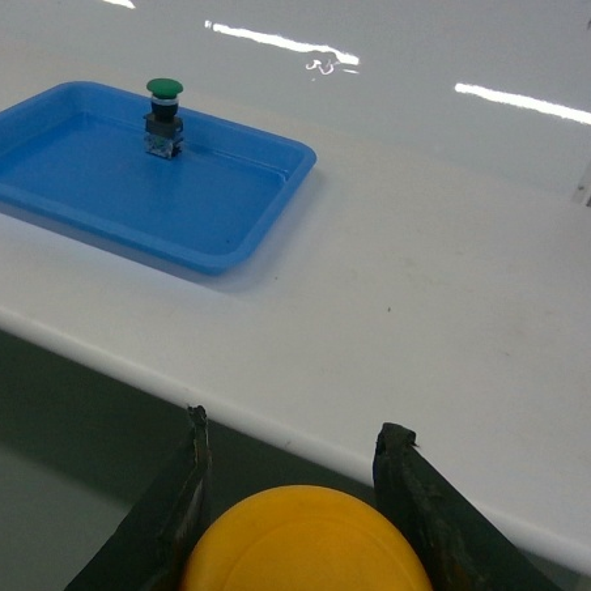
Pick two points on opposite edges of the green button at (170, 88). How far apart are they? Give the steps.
Physical size ≈ 3.4 cm
Endpoints: (148, 88), (182, 88)
Apparent size = 182 - 148 = 34 px
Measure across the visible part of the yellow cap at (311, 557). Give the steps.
Physical size ≈ 3.2 cm
Endpoints: (190, 557), (416, 557)
Apparent size = 416 - 190 = 226 px
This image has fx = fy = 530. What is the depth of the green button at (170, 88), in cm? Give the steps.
Distance from the camera = focal length · physical size / apparent size = 530 · 3.4 / 34 = 53.0 cm
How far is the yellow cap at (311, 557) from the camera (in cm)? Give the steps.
Distance from the camera = focal length · physical size / apparent size = 530 · 3.2 / 226 = 7.5 cm
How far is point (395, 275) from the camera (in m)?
0.487
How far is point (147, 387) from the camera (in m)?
0.369
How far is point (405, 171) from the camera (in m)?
0.644
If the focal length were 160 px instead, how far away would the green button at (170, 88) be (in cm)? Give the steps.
Distance from the camera = focal length · physical size / apparent size = 160 · 3.4 / 34 = 16.0 cm
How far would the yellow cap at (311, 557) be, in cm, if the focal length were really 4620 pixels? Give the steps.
Distance from the camera = focal length · physical size / apparent size = 4620 · 3.2 / 226 = 65.4 cm
